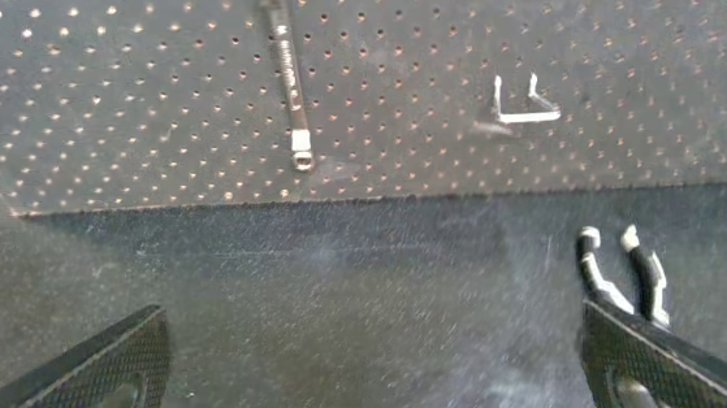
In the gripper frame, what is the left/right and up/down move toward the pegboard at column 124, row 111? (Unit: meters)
0.205 left; 0.027 down

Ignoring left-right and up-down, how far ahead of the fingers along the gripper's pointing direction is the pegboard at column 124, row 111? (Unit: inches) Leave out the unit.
9.2

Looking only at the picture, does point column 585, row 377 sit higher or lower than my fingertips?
lower

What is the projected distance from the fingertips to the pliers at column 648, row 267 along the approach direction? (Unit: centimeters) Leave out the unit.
21.0

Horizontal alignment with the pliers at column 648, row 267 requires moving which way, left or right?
right

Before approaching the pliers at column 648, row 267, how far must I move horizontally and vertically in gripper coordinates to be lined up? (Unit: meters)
0.213 right; 0.141 down

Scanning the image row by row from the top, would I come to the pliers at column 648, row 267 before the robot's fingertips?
yes

